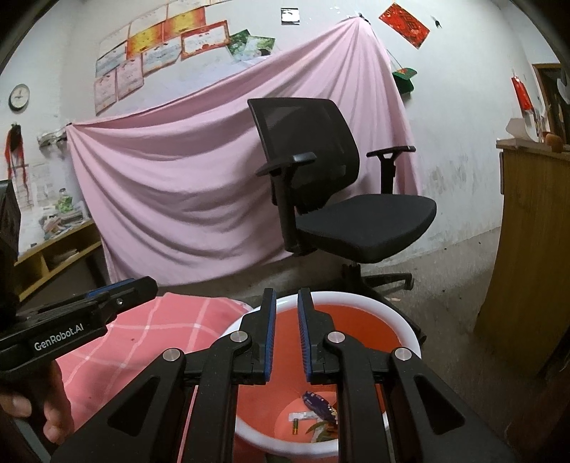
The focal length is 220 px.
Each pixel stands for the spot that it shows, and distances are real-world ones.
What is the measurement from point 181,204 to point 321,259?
0.78 m

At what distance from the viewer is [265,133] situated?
69.0 centimetres

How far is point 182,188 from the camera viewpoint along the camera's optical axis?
0.94 metres

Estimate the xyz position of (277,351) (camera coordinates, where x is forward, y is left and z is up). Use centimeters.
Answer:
(36.2, 0.9, -20.6)

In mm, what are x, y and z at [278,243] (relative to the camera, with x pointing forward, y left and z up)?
(1059, 22, -26)

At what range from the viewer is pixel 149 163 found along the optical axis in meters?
0.91

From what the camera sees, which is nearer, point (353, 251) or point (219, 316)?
point (219, 316)

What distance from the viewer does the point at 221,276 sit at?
3.557ft

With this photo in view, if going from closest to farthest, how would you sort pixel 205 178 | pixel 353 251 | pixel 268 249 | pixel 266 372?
pixel 266 372 < pixel 353 251 < pixel 205 178 < pixel 268 249

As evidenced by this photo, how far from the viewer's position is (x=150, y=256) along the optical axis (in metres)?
1.01

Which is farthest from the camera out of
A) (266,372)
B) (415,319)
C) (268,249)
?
(268,249)

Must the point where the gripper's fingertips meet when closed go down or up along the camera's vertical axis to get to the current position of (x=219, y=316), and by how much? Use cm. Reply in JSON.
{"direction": "down", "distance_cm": 10.0}

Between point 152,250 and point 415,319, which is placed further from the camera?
point 152,250

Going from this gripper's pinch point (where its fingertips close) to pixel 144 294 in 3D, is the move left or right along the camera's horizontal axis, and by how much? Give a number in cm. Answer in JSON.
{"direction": "left", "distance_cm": 10.2}

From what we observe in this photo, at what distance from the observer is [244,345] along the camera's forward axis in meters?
0.07

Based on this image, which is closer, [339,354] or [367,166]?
[339,354]

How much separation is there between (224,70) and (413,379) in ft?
4.02

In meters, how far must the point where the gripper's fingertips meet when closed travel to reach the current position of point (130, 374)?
0.27

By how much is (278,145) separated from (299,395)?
29.67 inches

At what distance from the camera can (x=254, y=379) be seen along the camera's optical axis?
63mm

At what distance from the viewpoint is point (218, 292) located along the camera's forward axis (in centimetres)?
120.1

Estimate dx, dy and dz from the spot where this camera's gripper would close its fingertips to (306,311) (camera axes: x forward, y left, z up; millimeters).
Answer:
(-35, -9, 4)

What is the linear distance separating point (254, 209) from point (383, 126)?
2.541 feet

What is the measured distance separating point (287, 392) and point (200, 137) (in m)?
1.03

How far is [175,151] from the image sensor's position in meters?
0.92

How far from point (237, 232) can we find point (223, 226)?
7.7 centimetres

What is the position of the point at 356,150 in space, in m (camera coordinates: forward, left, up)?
(0.874, -0.325, 0.386)
